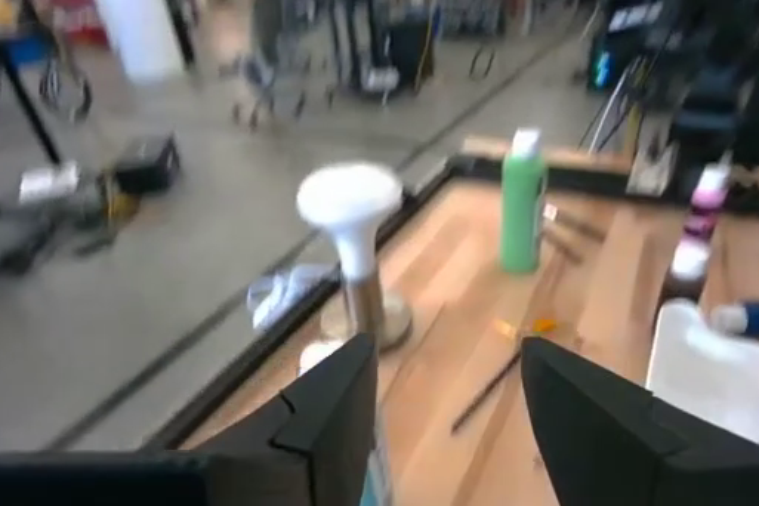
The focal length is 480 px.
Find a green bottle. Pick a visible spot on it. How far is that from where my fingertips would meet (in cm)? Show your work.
Where the fingertips would meet: at (451, 354), depth ~ 11.0 cm
Green bottle: at (525, 167), depth ~ 48.2 cm
Forward = object depth - fingertip depth = 48.2 - 11.0 = 37.2 cm
Right of the fingertips ~ 11.0 cm
Down from the fingertips ~ -12.2 cm
Distance = sqrt(forward**2 + right**2 + down**2) = sqrt(37.2**2 + 11.0**2 + (-12.2)**2) = 40.7 cm
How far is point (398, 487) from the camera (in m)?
0.337
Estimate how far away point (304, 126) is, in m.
3.230
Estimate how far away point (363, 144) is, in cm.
288.4
